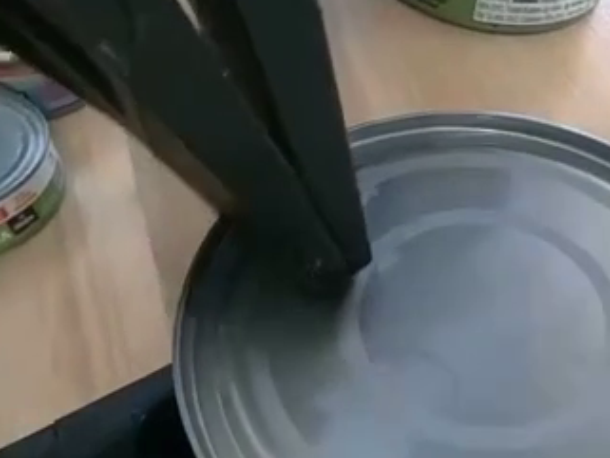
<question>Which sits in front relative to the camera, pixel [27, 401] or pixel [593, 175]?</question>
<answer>Pixel [593, 175]</answer>
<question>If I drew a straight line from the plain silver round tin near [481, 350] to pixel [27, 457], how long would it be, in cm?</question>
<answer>Roughly 5.8 centimeters</answer>
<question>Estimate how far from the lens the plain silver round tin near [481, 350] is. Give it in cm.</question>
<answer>Roughly 8.6 centimeters</answer>
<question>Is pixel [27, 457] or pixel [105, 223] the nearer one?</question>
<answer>Pixel [27, 457]</answer>
